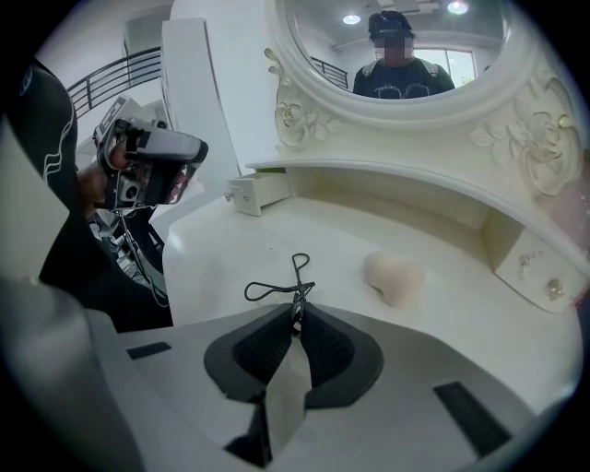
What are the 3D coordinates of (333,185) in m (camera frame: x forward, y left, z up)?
(0.340, -0.098, 0.128)

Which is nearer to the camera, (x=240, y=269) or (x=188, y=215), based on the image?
(x=240, y=269)

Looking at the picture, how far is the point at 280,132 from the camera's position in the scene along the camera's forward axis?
14.31 inches

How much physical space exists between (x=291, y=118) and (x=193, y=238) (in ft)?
1.222

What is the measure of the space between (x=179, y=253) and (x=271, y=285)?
0.730 ft

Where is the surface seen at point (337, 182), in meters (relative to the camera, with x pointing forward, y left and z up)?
(0.328, -0.106, 0.131)

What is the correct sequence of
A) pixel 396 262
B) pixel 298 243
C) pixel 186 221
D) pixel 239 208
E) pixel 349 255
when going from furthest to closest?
pixel 186 221
pixel 239 208
pixel 298 243
pixel 349 255
pixel 396 262

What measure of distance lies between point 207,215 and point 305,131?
0.349 m

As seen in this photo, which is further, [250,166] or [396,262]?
[250,166]

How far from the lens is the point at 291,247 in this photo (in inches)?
7.58

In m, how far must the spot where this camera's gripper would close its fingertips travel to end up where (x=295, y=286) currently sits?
0.035

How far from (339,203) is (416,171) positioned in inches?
6.41

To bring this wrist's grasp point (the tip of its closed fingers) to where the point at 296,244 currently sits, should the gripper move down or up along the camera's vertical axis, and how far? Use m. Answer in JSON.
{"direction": "up", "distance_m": 0.040}

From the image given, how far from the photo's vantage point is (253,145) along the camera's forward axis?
1.876ft

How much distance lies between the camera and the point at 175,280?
0.170 metres

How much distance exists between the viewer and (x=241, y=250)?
20.4 centimetres

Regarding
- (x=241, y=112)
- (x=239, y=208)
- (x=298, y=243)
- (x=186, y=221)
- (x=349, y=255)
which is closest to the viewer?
(x=349, y=255)

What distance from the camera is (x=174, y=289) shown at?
15.6cm

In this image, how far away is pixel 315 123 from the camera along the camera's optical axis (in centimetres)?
28.0

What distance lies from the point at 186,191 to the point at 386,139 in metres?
0.904

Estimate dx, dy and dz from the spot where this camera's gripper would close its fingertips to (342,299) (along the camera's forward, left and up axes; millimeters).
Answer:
(15, -52, -8)

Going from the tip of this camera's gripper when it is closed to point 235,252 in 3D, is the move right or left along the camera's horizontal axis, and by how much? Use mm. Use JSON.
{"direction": "left", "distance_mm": 85}

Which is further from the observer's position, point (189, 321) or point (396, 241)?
point (396, 241)

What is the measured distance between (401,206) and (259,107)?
1.928 feet

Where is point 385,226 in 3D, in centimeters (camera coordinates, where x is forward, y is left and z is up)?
(19.7, -14.3, 1.4)

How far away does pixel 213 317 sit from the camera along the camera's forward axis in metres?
0.121

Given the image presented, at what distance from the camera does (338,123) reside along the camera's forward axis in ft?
0.802
